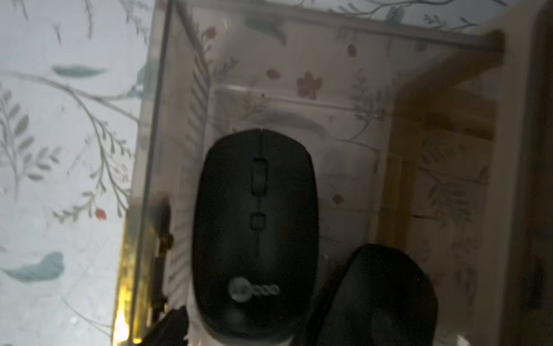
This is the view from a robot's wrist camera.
What distance is the spot at pixel (65, 180) from the camera at? -> 13.9 cm.
What distance is the spot at pixel (293, 113) from the camera at? -> 15.9 cm.
What distance is the spot at pixel (123, 112) from the camera at? -> 14.5 cm.
What distance is the spot at pixel (12, 271) from the camera at? -> 13.4 cm.
What distance is the spot at pixel (282, 330) from the camera at? -> 11.4 cm.
